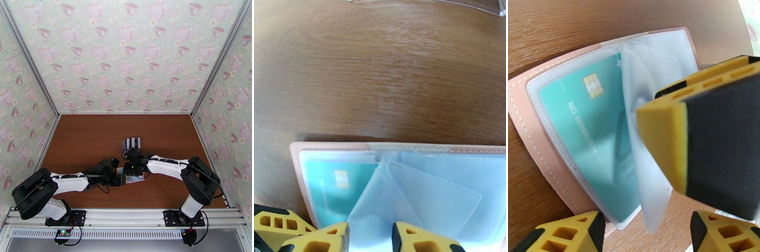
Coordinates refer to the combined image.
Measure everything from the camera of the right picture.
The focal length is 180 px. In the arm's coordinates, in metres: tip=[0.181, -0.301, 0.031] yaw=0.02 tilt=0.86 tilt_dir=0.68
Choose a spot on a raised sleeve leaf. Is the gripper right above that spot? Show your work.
Raised sleeve leaf: pixel (651, 199)
Going straight down, the gripper lands at: (633, 206)
Offset right in the image ≈ 0.015 m
Offset up in the image ≈ 0.002 m
Image right, in the arm's axes = (cos(yaw), sin(yaw)) = (cos(0.02), sin(0.02)) = (1.000, 0.020)
Image up, in the arm's axes = (-sin(yaw), cos(yaw)) = (-0.020, 1.000)
Move = offset right × image right + offset up × image up = 0.015 × (1.000, 0.020) + 0.002 × (-0.020, 1.000) = (0.015, 0.002) m
Target = tip + move = (0.181, -0.301) + (0.015, 0.002) = (0.196, -0.299) m
Distance to move = √(0.015² + 0.002²) = 0.015 m
Lined up (within 0.02 m)? 0.015 < 0.02, so yes
